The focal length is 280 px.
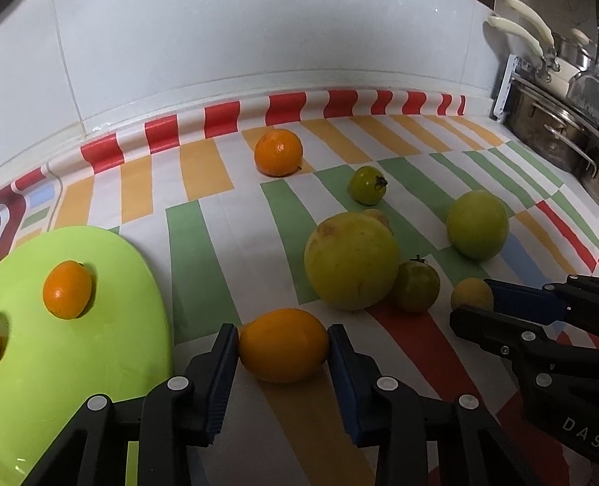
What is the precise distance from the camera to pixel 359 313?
5.74 inches

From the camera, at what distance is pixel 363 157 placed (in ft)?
0.862

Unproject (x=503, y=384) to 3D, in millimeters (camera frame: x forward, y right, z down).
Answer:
(113, 119, 78)

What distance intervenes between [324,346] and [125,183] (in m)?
0.234

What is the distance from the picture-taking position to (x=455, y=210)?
174 millimetres

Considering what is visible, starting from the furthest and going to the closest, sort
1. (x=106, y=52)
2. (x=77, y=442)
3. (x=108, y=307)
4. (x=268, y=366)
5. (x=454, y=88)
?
(x=454, y=88)
(x=106, y=52)
(x=108, y=307)
(x=268, y=366)
(x=77, y=442)

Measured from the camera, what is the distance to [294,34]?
25.4cm

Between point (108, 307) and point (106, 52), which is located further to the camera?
point (106, 52)

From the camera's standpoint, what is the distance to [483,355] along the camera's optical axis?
0.127 meters

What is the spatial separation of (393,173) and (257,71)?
18.8cm

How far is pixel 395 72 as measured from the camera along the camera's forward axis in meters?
0.340

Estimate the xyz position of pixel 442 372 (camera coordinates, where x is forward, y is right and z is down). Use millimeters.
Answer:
(121, 76, 66)

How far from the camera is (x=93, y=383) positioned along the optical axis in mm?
99

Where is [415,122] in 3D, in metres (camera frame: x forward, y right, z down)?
(0.353, 0.169, -0.175)

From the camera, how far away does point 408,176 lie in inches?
9.61

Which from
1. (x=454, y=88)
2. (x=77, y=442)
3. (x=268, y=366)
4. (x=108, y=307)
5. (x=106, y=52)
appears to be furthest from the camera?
(x=454, y=88)

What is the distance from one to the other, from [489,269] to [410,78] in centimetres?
32.8

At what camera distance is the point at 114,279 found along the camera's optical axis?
0.134 m

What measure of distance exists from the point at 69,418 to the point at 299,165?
252 millimetres

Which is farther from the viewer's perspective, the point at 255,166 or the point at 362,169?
the point at 255,166

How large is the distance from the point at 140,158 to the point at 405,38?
38.5 centimetres

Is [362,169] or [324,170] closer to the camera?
[362,169]

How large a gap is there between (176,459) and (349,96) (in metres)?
0.366
